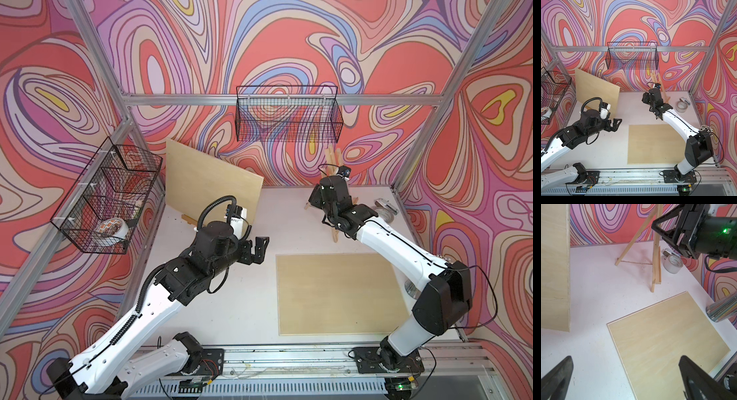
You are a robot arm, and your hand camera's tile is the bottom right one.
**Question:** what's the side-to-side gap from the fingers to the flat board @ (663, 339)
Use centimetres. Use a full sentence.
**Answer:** The TCP must translate sideways to align with the flat board @ (663, 339), by 14.1 centimetres right.

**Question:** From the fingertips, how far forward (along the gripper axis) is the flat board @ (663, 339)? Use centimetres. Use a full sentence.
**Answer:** Along where the gripper points, the separation between its tips and the flat board @ (663, 339) is 24.1 centimetres.

